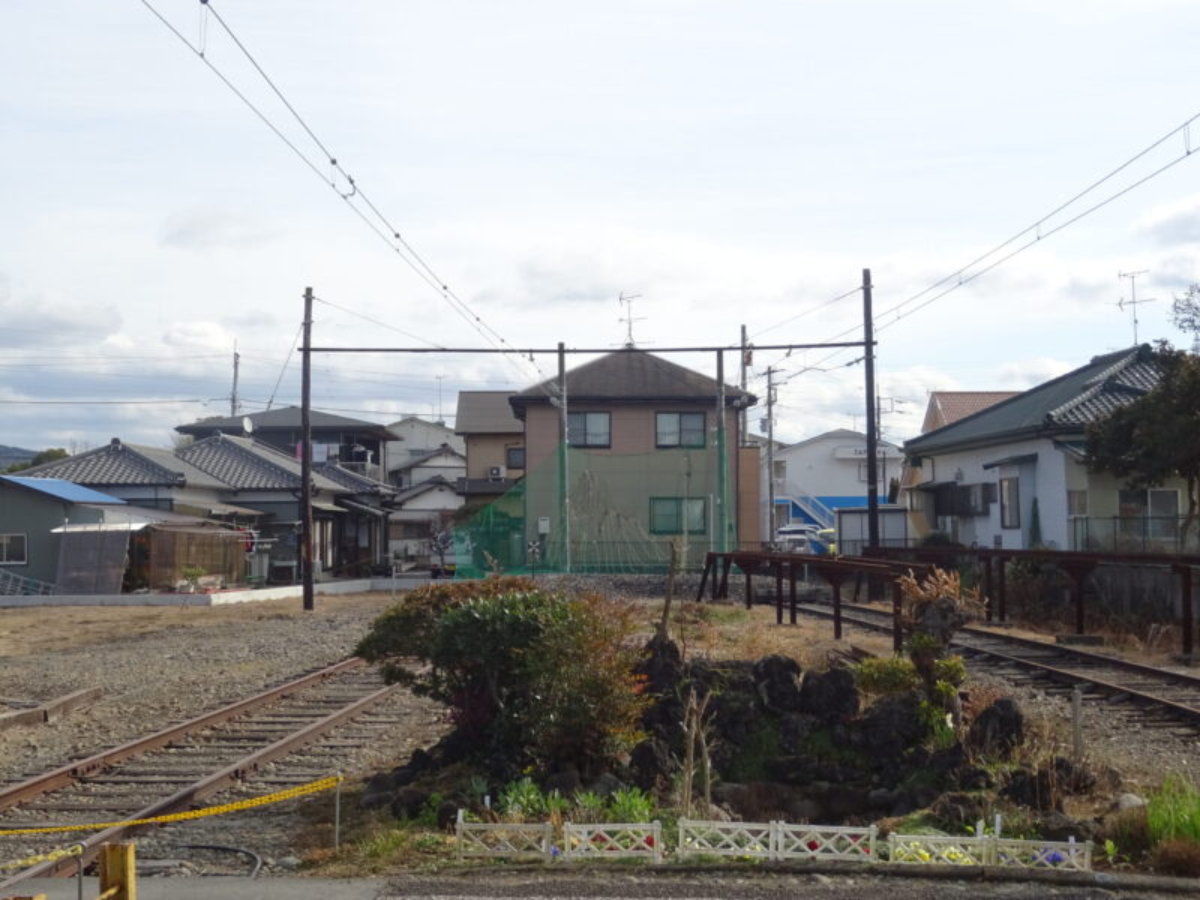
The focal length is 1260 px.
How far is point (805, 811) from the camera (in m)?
9.703
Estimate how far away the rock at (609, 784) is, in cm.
903.1
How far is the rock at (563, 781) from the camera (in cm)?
908.6
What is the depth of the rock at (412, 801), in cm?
904.7
